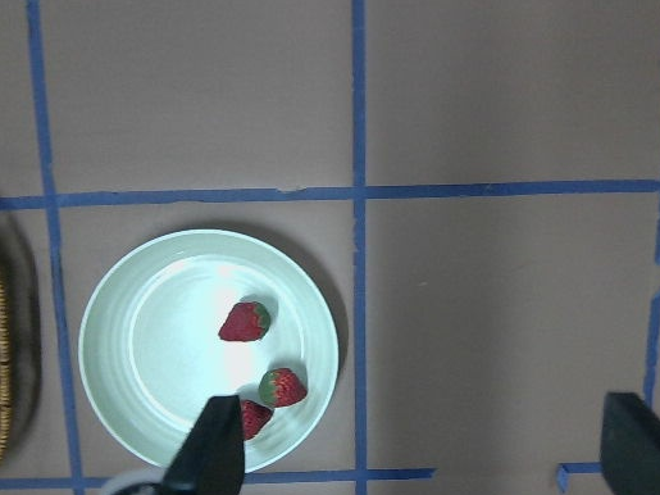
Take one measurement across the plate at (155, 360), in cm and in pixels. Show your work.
Actual size ≈ 19.5 cm
Edges: (80, 341), (337, 357)
Size in the image = √((337 - 80)² + (357 - 341)²) = 257 px
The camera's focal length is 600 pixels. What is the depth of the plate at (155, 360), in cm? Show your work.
Distance = focal length × actual size / size in the image = 600 × 19.5 / 257 = 45.5 cm
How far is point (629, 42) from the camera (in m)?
0.443
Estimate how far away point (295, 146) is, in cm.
45.2
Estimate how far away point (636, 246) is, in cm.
47.2
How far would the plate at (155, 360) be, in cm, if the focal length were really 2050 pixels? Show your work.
Distance = focal length × actual size / size in the image = 2050 × 19.5 / 257 = 155.5 cm
